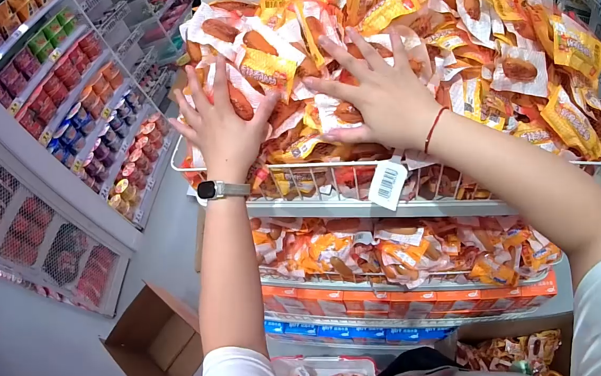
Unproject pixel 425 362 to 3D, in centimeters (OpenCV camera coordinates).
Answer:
(25.8, 35.3, 56.3)

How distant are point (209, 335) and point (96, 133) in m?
1.833

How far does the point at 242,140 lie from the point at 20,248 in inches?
58.77

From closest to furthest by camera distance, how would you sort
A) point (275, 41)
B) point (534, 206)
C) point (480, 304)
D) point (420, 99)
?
1. point (534, 206)
2. point (420, 99)
3. point (275, 41)
4. point (480, 304)

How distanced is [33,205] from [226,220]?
1497 mm

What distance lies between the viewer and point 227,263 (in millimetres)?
383

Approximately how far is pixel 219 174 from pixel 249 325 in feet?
0.636

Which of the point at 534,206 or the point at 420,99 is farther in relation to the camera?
the point at 420,99

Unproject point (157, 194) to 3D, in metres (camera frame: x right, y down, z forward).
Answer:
(-1.015, 0.042, 2.162)

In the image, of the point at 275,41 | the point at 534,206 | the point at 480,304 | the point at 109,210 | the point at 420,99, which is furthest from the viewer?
the point at 109,210

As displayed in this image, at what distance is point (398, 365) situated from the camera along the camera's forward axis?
22.43 inches

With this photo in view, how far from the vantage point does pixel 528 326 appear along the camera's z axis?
78.1cm

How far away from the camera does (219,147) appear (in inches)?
15.85

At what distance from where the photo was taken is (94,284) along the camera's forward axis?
5.366 ft

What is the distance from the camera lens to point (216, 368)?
1.059 feet

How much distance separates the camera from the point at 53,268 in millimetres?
1330

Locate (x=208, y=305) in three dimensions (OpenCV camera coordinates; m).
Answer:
(-0.115, 0.147, 0.381)

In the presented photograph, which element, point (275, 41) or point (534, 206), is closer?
point (534, 206)

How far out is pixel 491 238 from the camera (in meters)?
0.572

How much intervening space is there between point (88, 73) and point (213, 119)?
178.2cm

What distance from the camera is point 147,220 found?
2.046 metres

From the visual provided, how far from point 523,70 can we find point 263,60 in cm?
33.8
